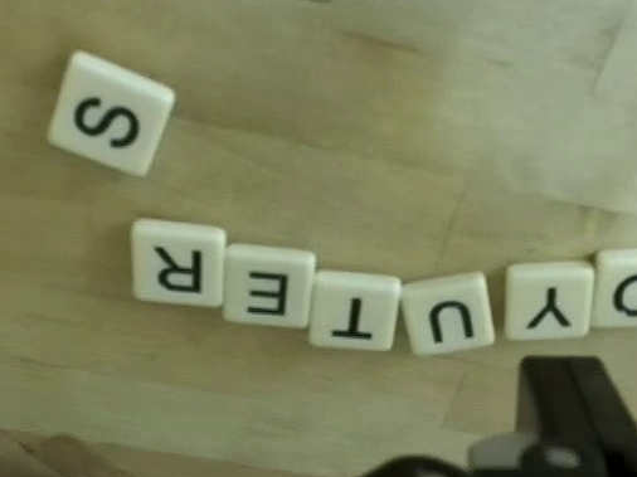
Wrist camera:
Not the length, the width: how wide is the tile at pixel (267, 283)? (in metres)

0.017 metres.

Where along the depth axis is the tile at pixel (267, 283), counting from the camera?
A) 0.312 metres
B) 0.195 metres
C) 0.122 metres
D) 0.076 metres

B) 0.195 metres

